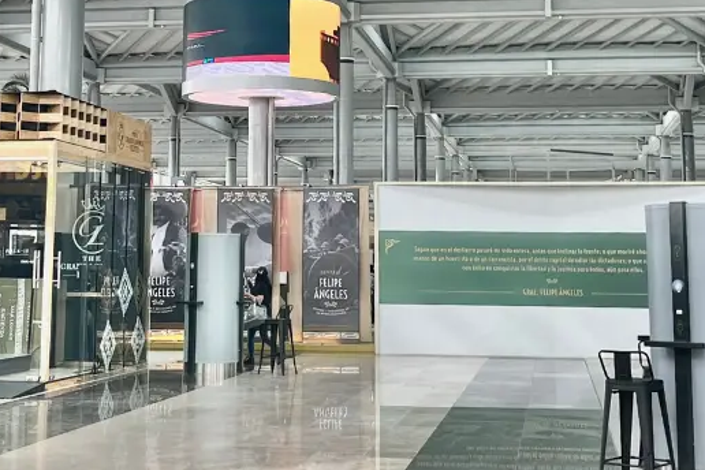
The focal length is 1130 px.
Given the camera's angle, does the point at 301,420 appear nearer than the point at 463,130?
Yes

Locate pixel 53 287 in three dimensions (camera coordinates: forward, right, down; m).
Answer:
(11.75, -3.13, 0.55)

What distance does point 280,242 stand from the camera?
18.0 m

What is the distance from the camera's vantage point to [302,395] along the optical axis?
39.0ft

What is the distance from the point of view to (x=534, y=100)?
36.9 metres

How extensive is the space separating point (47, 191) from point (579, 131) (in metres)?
37.0

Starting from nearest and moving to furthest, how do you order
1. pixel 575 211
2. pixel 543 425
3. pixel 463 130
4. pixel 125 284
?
pixel 543 425
pixel 125 284
pixel 575 211
pixel 463 130

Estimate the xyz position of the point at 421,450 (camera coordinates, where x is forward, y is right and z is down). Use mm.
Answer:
(8475, 493, 1555)

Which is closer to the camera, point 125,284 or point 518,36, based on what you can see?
point 125,284

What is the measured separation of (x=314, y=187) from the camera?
18.4 m

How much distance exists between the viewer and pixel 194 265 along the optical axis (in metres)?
14.2

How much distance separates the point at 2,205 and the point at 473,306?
759cm

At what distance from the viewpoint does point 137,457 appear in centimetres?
796

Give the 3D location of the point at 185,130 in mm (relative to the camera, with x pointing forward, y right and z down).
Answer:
(46407, -6973, -4349)

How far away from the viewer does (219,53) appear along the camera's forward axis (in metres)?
15.3

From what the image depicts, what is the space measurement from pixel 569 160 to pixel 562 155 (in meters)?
1.87

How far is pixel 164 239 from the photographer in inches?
715

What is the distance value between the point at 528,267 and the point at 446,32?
15.2 meters

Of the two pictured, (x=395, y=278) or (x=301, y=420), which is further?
(x=395, y=278)

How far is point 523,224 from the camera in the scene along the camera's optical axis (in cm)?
1672

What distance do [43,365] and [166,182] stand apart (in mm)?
42557

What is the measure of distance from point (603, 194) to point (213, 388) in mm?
7171

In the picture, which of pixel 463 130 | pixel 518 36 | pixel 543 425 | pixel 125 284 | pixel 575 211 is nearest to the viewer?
pixel 543 425
